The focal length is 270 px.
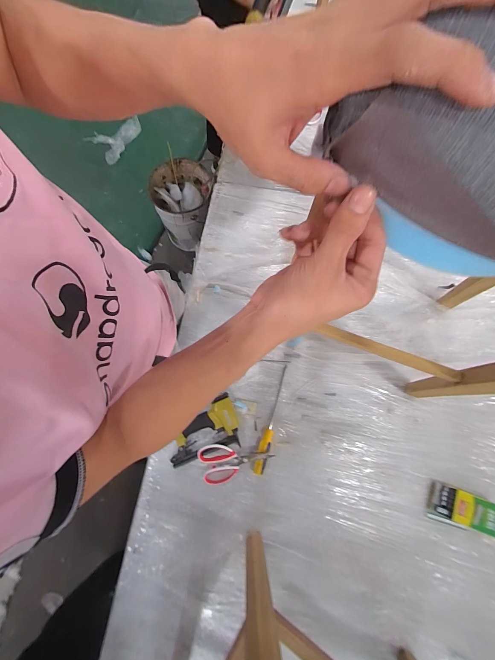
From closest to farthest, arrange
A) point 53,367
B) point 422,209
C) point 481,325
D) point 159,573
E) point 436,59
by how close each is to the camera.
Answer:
point 436,59, point 422,209, point 53,367, point 159,573, point 481,325

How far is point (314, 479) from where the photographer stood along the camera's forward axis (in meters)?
0.70

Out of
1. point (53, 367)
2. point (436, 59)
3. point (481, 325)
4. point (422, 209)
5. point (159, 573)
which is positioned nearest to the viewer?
point (436, 59)

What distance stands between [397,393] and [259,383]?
38.8 cm

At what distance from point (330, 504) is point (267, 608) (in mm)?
253

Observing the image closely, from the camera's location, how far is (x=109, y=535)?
1.14 m

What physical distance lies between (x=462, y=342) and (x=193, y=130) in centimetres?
185.9

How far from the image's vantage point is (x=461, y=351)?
78.2 cm

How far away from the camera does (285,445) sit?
717 millimetres

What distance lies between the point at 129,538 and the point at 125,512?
610 millimetres

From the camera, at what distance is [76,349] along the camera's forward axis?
248 mm

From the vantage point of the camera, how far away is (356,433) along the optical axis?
73.0cm

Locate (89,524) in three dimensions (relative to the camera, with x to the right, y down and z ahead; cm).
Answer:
(-70.9, 87.7, 121.6)

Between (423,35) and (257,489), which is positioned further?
(257,489)

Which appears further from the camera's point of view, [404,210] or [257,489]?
[257,489]

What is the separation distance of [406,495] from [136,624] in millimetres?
730

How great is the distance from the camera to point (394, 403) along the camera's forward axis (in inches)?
29.41

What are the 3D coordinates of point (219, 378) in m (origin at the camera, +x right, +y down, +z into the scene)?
(-0.026, 0.047, 0.260)

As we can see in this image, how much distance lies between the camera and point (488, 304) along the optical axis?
2.666ft

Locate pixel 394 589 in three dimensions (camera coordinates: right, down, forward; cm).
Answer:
(36.3, 64.4, 67.0)

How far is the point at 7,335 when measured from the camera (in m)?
0.17

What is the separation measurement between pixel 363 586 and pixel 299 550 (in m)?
0.19

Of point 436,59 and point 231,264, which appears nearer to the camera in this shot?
point 436,59
